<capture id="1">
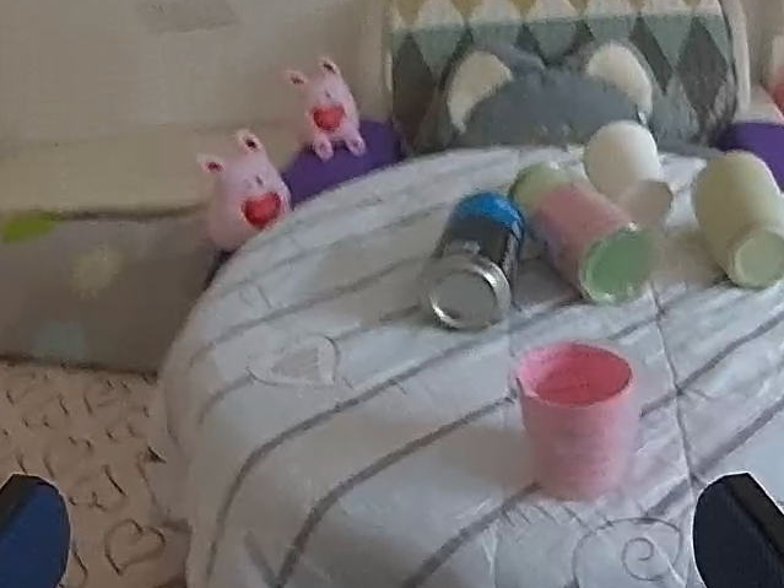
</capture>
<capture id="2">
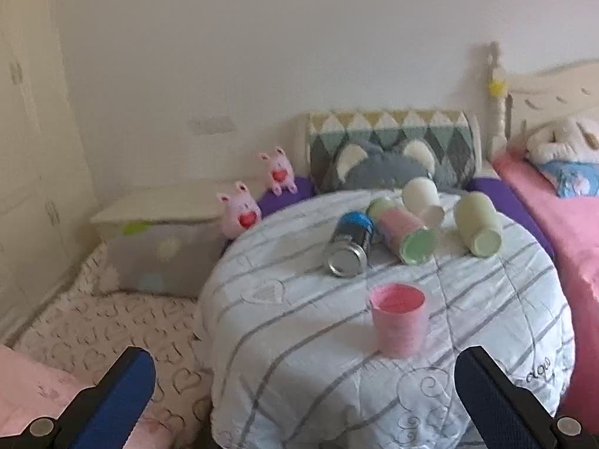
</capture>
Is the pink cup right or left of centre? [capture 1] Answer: right
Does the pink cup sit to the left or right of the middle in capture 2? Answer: right
